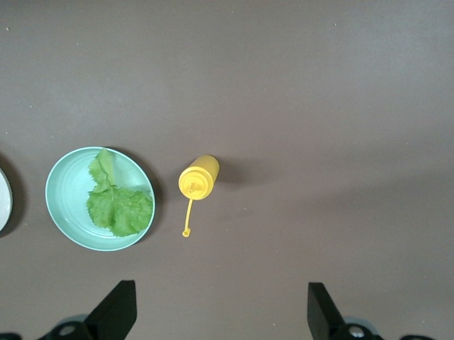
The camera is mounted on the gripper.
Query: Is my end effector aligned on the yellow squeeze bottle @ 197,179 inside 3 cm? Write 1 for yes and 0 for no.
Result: 0
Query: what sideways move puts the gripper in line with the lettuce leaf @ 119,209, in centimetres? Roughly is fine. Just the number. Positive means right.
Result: -22
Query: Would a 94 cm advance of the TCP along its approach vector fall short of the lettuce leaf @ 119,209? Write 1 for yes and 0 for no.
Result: 0
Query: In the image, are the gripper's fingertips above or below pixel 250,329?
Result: above
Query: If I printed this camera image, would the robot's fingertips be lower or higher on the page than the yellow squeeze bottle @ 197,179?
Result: lower
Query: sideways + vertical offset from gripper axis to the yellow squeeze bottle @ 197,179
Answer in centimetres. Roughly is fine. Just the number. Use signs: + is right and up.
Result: (-5, 4)
